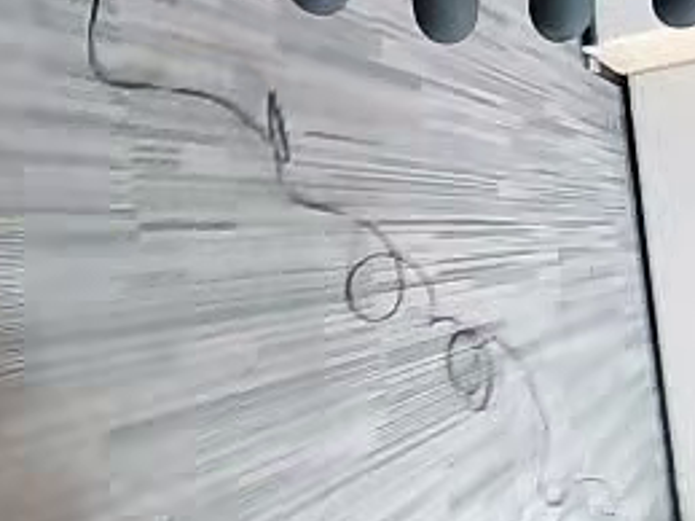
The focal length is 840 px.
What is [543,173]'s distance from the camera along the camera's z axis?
1.524 m

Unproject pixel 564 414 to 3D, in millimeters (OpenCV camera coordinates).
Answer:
(393, 286, 1507)

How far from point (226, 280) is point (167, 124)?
0.521 feet

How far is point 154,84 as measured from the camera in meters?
0.822

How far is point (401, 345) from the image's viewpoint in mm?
1094

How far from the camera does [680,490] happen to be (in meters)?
1.955

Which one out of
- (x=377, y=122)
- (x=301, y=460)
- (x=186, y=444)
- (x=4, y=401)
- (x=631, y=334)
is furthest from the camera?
(x=631, y=334)

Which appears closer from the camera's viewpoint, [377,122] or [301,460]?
[301,460]

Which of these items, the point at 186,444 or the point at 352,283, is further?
the point at 352,283

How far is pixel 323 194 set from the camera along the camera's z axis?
3.273 ft

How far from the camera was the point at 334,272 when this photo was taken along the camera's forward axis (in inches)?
39.60

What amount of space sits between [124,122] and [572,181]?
3.530 ft

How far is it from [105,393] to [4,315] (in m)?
0.108

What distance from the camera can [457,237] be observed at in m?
1.233

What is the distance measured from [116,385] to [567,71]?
122.1cm

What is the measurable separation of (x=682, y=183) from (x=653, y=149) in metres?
0.116

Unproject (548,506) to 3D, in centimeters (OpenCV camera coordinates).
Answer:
(34.0, 42.1, 141.7)

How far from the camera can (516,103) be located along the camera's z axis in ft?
4.772

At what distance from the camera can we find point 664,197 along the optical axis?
1947 millimetres

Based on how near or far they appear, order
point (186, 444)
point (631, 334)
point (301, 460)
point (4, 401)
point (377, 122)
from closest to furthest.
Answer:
point (4, 401), point (186, 444), point (301, 460), point (377, 122), point (631, 334)

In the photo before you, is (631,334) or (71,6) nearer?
(71,6)

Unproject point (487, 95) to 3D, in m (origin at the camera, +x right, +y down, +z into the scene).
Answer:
(0.223, -0.271, 1.350)

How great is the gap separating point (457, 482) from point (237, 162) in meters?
0.556
